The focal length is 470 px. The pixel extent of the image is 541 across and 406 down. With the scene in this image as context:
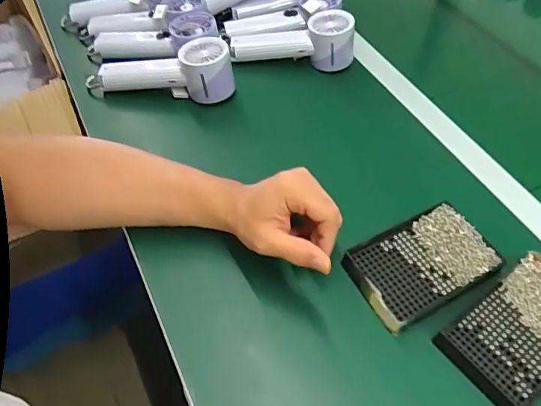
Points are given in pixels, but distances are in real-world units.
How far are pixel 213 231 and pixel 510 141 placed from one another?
1.746 feet

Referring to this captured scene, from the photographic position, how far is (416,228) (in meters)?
0.492

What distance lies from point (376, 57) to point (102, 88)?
39.9cm

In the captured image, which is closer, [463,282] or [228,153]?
[463,282]

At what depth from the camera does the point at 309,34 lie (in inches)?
25.39

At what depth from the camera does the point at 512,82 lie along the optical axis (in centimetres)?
71.9

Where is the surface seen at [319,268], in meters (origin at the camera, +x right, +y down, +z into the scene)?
(0.041, 0.055, 0.396)

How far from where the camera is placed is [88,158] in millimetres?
450

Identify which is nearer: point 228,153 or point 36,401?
point 36,401

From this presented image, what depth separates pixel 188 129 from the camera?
2.093 ft

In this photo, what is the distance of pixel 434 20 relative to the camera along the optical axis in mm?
1113

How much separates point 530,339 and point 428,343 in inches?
3.58

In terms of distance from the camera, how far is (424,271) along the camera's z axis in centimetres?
46.4

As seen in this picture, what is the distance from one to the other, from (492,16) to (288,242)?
0.978 metres

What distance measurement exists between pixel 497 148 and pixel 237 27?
0.459m

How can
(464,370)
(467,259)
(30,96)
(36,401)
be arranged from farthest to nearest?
(30,96) > (36,401) > (467,259) > (464,370)

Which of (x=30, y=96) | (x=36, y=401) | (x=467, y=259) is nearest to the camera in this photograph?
(x=467, y=259)

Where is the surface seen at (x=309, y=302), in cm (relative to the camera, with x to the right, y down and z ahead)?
(3.9, 9.8, 46.1)

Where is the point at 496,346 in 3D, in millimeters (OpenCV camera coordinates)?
(202, 128, 420)

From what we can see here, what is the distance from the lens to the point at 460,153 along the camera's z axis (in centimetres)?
63.0

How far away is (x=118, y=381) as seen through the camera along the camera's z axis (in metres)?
0.544

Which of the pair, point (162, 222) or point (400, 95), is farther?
point (400, 95)

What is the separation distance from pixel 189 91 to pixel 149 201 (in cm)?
21.0
